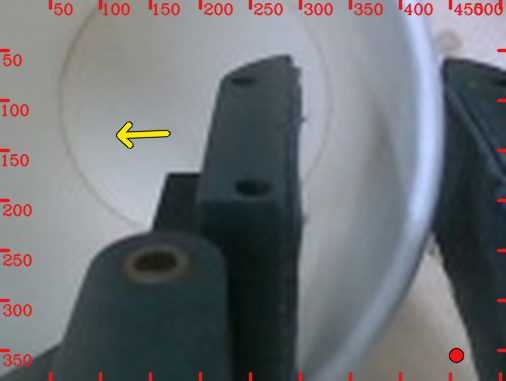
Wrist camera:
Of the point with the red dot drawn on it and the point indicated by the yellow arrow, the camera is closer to the point indicated by the yellow arrow.
